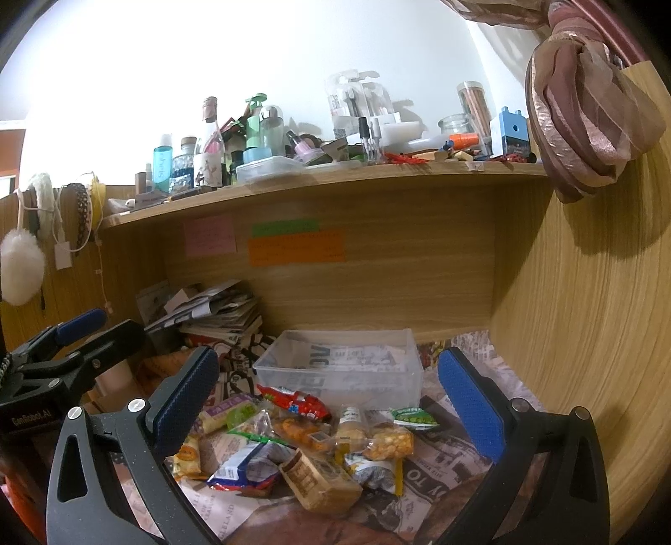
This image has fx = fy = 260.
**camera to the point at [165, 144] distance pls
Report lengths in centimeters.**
Approximately 39.8 centimeters

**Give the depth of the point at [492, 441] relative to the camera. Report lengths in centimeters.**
Approximately 5.5 centimeters

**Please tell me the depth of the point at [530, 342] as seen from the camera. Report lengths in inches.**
Approximately 12.2 inches

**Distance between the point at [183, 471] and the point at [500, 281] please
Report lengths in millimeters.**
Approximately 601 millimeters

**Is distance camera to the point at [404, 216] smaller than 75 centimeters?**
Yep

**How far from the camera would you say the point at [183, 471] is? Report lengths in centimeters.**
Approximately 20.6 centimeters

